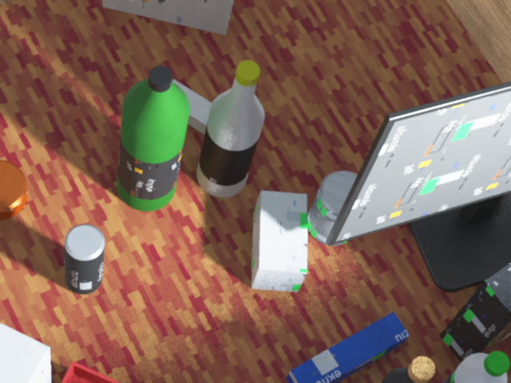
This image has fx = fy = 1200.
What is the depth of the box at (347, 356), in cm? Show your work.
Physical span: about 4.6 cm
Edge pixels: (339, 342), (356, 371)
Span in pixels = sqrt((356 - 339)^2 + (371 - 342)^2) = 34 px
Depth = focal length * physical span / span in pixels = 1200 * 4.6 / 34 = 162.4 cm
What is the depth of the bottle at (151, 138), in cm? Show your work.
Physical span: about 8.5 cm
Edge pixels: (121, 135), (184, 142)
Span in pixels = sqrt((184 - 121)^2 + (142 - 135)^2) = 63 px
Depth = focal length * physical span / span in pixels = 1200 * 8.5 / 63 = 161.9 cm
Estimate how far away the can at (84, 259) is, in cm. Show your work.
Physical span: about 5.1 cm
Edge pixels: (65, 259), (103, 259)
Span in pixels = 103 - 65 = 38 px
Depth = focal length * physical span / span in pixels = 1200 * 5.1 / 38 = 161.1 cm
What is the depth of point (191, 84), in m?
1.878
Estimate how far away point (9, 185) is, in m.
1.721
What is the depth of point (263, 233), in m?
1.697
